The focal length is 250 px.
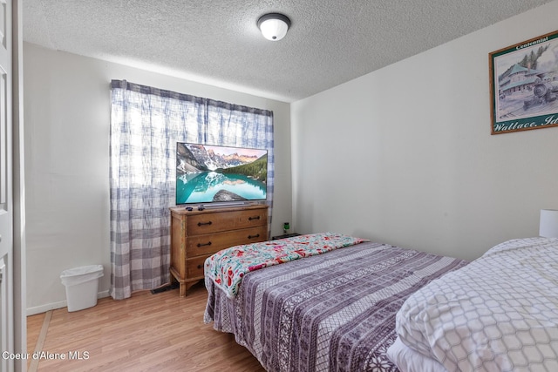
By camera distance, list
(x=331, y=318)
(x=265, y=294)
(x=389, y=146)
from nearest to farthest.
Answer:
(x=331, y=318) → (x=265, y=294) → (x=389, y=146)

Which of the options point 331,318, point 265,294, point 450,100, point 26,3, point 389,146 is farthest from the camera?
point 389,146

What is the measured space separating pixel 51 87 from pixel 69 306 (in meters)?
2.06

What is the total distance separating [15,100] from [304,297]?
161 centimetres

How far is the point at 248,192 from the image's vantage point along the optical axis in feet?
10.8

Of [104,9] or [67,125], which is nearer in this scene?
[104,9]

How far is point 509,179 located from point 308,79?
2236 millimetres

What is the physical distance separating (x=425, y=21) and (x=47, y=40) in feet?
10.6

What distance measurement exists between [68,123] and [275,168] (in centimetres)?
248

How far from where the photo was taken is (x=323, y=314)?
3.72 ft

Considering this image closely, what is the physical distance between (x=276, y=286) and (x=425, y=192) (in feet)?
6.02

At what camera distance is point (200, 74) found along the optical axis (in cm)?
290

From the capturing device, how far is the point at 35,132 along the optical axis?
7.36 feet

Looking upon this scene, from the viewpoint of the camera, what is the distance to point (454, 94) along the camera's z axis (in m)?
2.20

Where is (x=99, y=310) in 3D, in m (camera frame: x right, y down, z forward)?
(-1.69, 1.17, 2.31)

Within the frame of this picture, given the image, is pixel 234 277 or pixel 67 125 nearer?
pixel 234 277

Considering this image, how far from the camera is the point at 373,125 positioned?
284 centimetres

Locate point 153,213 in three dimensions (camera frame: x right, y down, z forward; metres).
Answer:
(-1.41, 0.30, 2.77)

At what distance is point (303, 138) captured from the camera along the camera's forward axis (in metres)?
3.79

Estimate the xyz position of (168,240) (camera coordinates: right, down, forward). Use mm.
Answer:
(-1297, 636, 2891)

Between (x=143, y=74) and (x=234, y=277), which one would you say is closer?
(x=234, y=277)

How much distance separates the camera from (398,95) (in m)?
2.61

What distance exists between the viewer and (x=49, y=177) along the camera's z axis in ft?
7.59
